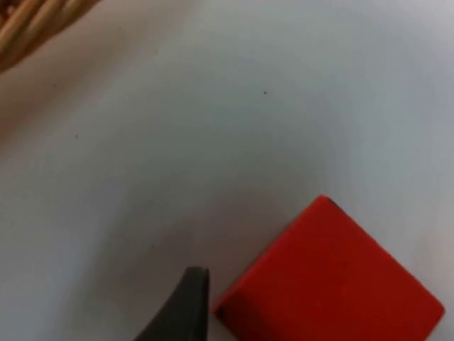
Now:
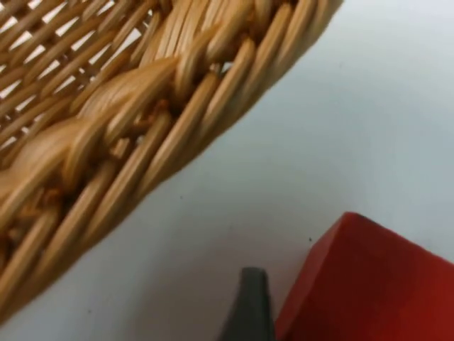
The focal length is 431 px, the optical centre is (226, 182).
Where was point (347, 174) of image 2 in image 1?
[308, 44]
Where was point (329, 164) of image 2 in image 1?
[293, 35]
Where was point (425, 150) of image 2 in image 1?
[377, 29]
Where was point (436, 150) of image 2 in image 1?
[387, 30]
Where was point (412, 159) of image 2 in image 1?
[365, 35]
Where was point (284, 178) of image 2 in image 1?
[253, 44]
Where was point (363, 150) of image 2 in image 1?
[324, 26]
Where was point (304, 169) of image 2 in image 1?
[271, 38]
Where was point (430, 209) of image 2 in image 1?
[375, 76]
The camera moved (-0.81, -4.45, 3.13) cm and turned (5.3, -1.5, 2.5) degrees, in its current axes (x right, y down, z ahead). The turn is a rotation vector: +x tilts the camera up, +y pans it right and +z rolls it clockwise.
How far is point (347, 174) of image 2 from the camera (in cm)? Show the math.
Match in image 1: (308, 44)
Lens distortion: small
Corrected for the turn = (308, 44) rotated by (-5.3, 1.5, -2.5) degrees = (312, 83)
Parallax in y = 83 - 174 = -91 px
Pixels from centre = 83 - 182 = -99 px
Depth = (focal length * move down - pixels from centre * move ahead) / parallax = (431 * (-4.45) - (-99) * 3.13) / (-91) = (-1917.95 - (-309.87)) / (-91) = -1608.08 / (-91) = 17.7 cm
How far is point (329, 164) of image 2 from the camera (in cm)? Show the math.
Match in image 1: (293, 35)
Lens distortion: small
Corrected for the turn = (293, 35) rotated by (-5.3, 1.5, -2.5) degrees = (297, 75)
Parallax in y = 75 - 164 = -89 px
Pixels from centre = 75 - 182 = -107 px
Depth = (focal length * move down - pixels from centre * move ahead) / parallax = (431 * (-4.45) - (-107) * 3.13) / (-89) = (-1917.95 - (-334.91)) / (-89) = -1583.04 / (-89) = 17.8 cm
